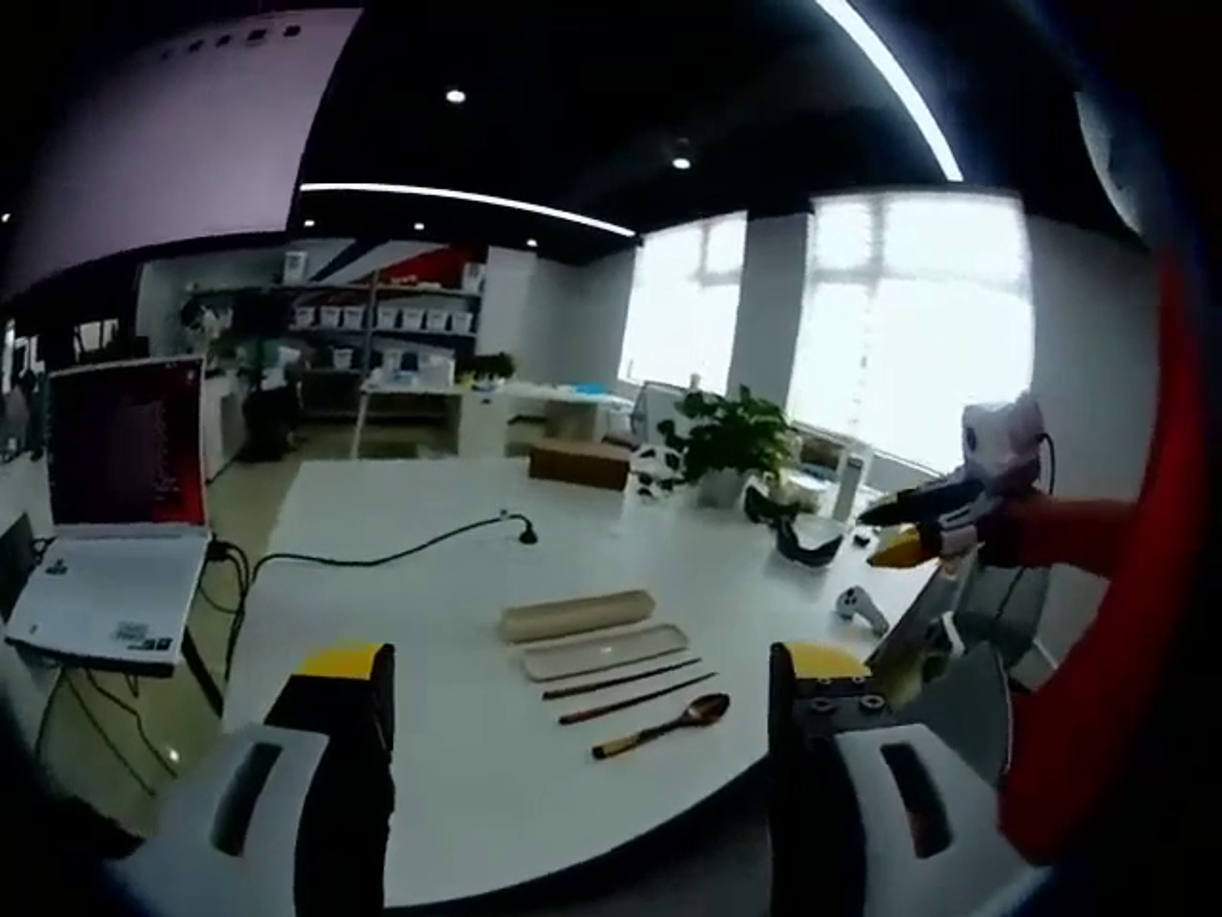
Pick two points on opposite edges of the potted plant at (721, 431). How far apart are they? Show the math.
True span: about 30.0 cm
Edges: (693, 392), (751, 472)
Span in pixels = sqrt((751 - 693)^2 + (472 - 392)^2) = 99 px
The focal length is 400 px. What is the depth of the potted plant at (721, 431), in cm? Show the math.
Depth = focal length * true span / span in pixels = 400 * 30.0 / 99 = 121.2 cm
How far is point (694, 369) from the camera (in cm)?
392.2
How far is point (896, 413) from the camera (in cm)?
209.0
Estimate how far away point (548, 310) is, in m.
6.05
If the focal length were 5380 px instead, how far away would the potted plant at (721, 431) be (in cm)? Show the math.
Depth = focal length * true span / span in pixels = 5380 * 30.0 / 99 = 1630.3 cm
